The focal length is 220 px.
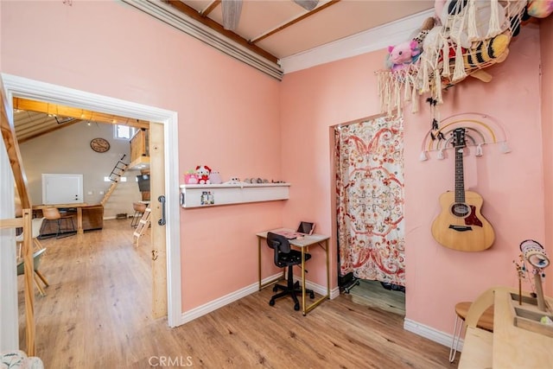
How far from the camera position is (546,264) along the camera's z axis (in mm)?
935

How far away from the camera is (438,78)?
150 cm

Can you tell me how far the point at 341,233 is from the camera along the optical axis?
9.25 ft

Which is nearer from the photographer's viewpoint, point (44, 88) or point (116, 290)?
point (44, 88)

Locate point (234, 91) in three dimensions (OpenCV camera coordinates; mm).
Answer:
(-523, -1165, 2725)

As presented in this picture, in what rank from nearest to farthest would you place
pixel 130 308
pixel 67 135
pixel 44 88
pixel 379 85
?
1. pixel 44 88
2. pixel 379 85
3. pixel 130 308
4. pixel 67 135

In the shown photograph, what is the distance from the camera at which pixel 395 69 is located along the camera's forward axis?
1898mm

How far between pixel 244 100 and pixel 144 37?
1.17 meters

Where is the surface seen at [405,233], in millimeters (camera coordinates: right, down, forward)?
(1274, 486, 2152)

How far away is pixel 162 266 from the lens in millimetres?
2367

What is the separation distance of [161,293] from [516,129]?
11.4ft

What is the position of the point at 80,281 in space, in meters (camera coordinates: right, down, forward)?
(-2.95, 1.46, 3.29)

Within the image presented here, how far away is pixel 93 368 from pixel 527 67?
3.92 m

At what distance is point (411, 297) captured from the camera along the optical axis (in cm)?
210

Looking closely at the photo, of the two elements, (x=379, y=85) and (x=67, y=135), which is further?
(x=67, y=135)

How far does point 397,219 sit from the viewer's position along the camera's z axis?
255 cm

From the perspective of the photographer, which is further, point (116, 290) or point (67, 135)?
point (67, 135)

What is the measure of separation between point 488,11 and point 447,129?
89 centimetres

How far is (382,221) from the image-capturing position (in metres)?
2.64

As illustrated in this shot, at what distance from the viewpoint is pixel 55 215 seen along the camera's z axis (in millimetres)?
5445

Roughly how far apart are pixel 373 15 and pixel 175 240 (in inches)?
118

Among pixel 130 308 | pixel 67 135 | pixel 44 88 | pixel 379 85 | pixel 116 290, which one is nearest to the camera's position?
pixel 44 88

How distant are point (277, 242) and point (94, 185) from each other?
417 inches
